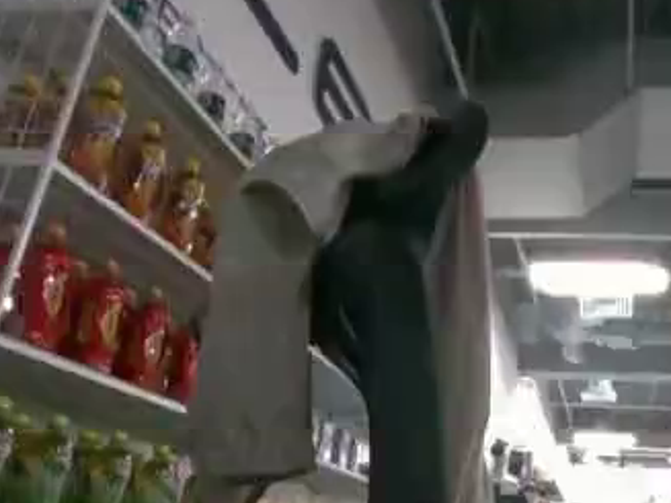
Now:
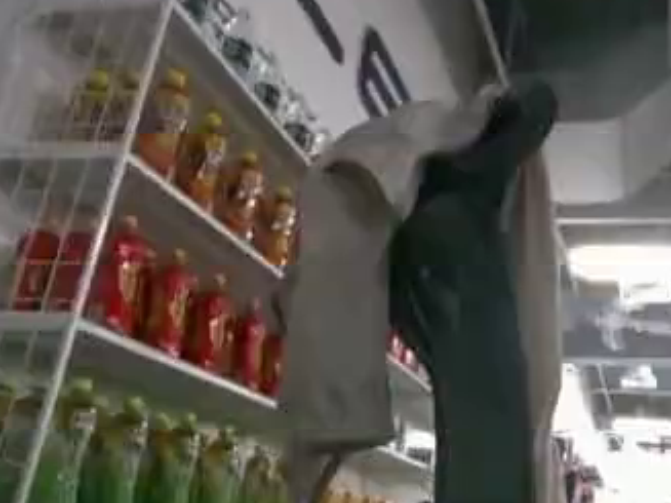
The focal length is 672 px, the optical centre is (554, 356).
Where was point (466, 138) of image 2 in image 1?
[395, 160]
